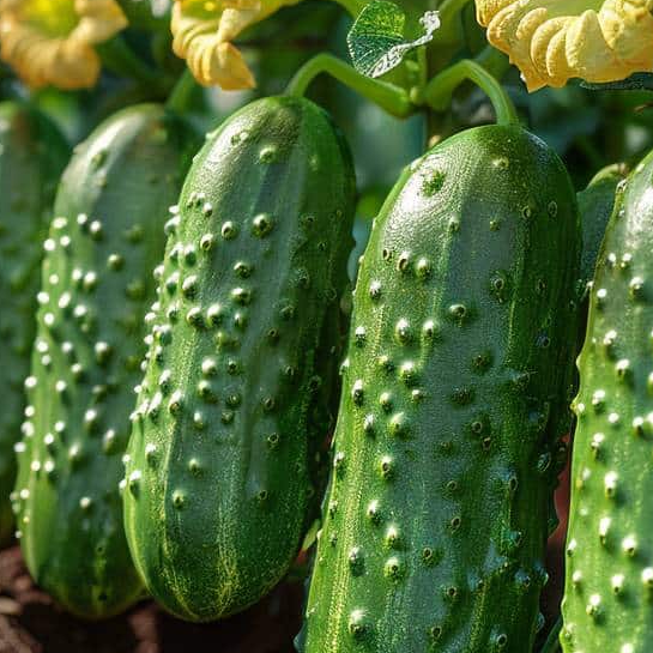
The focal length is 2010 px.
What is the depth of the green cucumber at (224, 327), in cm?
41.8
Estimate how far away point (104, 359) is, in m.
0.467
